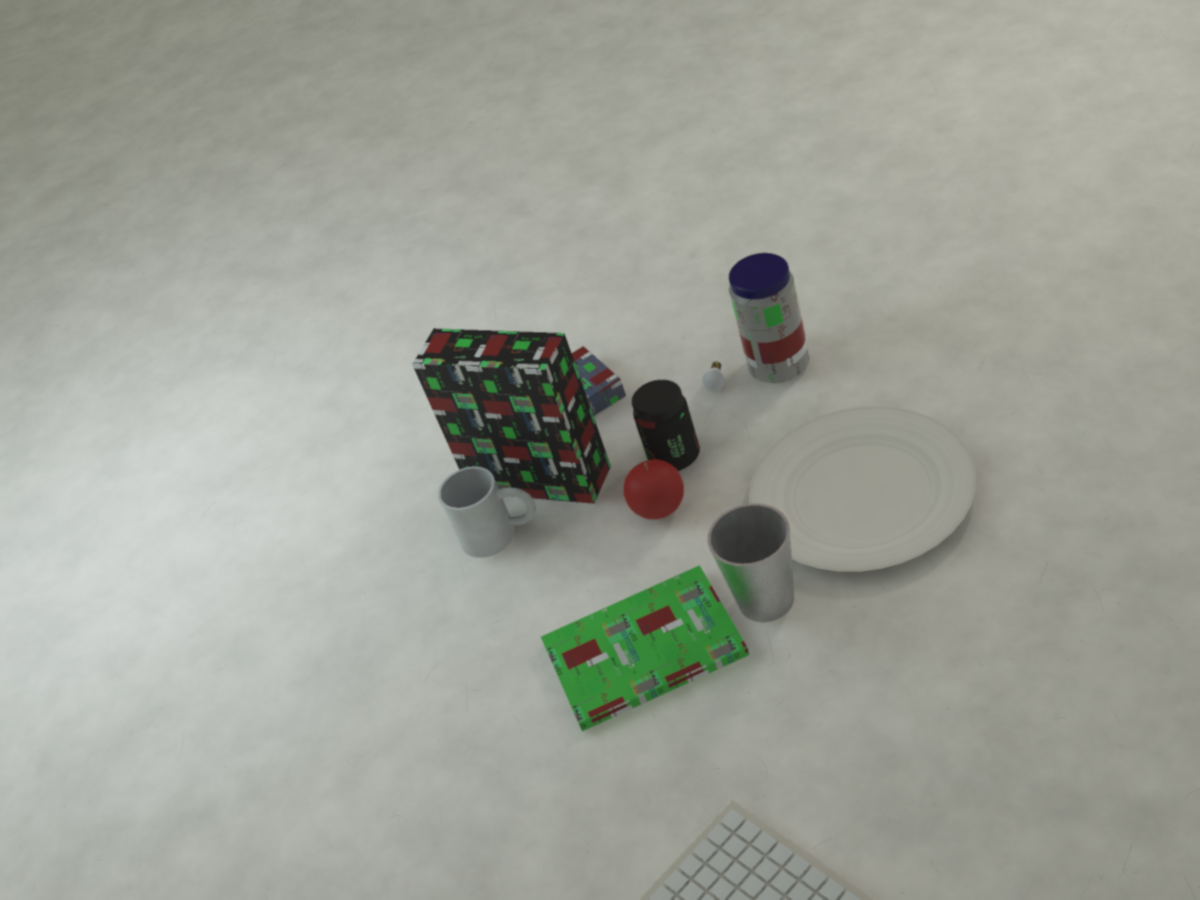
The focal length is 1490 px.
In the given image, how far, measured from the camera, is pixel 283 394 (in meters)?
1.99

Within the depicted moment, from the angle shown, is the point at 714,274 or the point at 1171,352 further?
the point at 714,274

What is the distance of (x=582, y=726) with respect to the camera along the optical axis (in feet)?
4.82

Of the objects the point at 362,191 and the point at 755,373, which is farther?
the point at 362,191

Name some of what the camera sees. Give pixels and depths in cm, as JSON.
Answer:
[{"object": "mug", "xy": [485, 517], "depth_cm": 163.9}, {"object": "cup", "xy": [751, 543], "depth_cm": 151.9}]

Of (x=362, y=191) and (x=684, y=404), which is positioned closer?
(x=684, y=404)

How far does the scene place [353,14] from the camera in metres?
2.77

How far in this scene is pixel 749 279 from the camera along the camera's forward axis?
1679 millimetres

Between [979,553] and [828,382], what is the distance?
1.047 feet

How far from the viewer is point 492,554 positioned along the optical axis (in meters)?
1.68

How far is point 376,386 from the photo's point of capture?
194.9 centimetres

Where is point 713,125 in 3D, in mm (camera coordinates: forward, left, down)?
(2192, -167, -477)

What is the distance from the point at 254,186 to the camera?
7.881 ft

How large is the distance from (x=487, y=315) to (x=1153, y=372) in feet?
2.78

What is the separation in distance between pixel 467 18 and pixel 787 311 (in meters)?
1.21

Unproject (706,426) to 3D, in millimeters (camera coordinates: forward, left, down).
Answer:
(1739, -124, -27)

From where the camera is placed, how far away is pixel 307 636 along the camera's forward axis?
5.442 feet

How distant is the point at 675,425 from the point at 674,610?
222 mm
